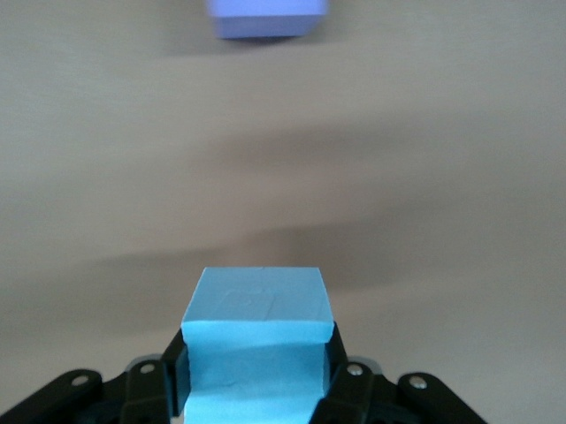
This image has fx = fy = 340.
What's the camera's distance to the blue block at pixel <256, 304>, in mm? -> approx. 143 millimeters
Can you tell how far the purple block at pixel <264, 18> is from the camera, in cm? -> approx. 18.8 centimeters
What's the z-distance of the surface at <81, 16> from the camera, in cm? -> approx. 21.7 centimeters
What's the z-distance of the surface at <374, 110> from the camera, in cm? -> approx. 26.5 centimeters
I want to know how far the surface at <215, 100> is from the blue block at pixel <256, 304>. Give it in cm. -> approx. 16.1 centimeters
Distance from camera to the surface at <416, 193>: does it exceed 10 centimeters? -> yes
